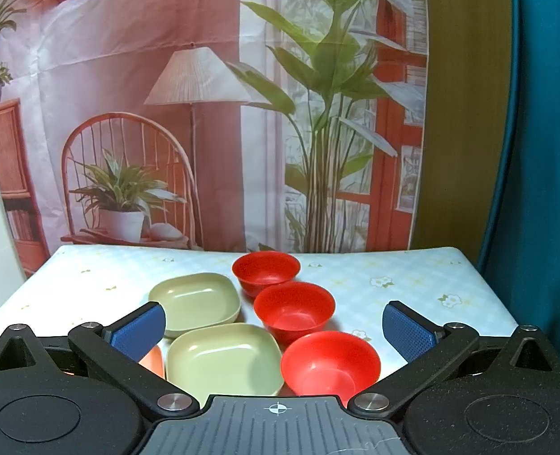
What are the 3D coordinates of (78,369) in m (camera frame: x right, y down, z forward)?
(-0.056, 0.040, 0.076)

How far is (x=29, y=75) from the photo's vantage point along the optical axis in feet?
2.20

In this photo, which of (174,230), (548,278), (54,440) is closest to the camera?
(54,440)

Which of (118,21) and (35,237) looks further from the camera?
(35,237)

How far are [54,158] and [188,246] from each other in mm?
463

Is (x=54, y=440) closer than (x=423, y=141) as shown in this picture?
Yes

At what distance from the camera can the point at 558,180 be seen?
1.238ft

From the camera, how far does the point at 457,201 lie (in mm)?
751

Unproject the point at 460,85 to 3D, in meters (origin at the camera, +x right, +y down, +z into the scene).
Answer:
(0.409, -0.318, 0.631)

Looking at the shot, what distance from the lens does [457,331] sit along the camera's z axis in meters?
0.08

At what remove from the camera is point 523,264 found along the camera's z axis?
18.25 inches

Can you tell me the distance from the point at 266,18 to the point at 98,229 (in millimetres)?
694

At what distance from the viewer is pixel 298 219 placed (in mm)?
774

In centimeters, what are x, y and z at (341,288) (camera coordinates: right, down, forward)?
(11.3, 11.2, 59.9)

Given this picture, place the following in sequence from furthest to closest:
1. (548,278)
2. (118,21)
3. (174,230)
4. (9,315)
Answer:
(174,230), (118,21), (9,315), (548,278)

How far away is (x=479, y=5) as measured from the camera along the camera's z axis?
550mm

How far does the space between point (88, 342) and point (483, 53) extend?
867 millimetres

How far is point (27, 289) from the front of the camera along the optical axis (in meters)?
0.56

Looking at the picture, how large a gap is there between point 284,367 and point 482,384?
0.34 metres

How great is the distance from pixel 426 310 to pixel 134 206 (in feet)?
2.32

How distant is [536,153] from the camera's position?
1.462 ft

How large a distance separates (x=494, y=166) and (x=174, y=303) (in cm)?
80.6

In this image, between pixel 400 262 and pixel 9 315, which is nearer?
pixel 9 315
